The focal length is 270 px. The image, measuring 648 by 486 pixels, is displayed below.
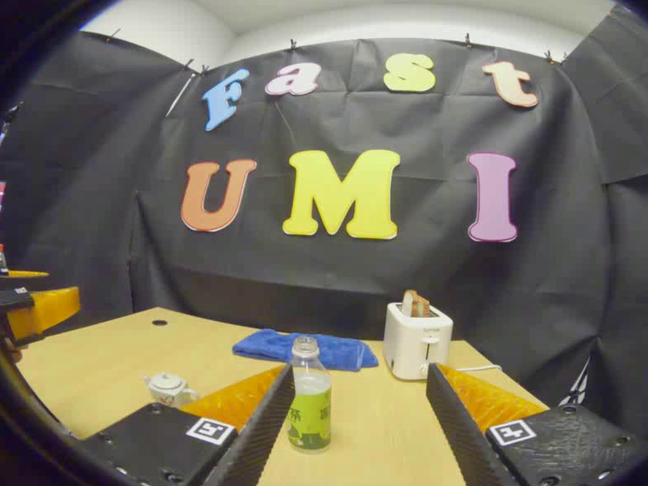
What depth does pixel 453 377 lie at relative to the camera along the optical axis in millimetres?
109

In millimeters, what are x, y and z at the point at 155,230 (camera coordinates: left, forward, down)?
(783, 1044, -68)

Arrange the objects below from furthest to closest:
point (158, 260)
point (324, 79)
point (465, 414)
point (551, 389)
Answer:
point (158, 260)
point (324, 79)
point (551, 389)
point (465, 414)

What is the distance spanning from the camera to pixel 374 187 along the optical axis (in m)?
0.786

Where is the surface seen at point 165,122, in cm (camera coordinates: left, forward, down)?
(91.8, 113.7, -75.3)

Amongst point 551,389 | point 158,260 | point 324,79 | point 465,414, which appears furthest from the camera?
point 158,260

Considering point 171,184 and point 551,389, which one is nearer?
point 551,389

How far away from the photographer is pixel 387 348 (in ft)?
2.083

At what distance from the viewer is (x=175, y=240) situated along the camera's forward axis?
101.1 centimetres

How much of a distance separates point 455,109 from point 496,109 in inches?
5.80

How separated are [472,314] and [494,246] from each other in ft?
0.804

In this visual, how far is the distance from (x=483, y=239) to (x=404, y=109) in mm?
559

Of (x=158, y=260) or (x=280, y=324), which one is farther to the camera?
(x=158, y=260)

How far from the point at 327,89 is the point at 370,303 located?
896 mm

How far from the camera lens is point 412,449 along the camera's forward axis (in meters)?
0.266

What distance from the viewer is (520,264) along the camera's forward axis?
61.1cm

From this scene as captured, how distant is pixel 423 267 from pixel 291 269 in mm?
405

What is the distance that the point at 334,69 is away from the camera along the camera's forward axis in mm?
878

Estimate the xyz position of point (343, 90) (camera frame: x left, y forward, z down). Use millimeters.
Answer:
(-47, 859, -658)

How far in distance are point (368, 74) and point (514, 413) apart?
1.135 metres

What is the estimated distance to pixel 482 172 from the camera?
2.125 feet

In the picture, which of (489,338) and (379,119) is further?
(379,119)

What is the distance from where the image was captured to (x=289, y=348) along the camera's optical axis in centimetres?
63.9
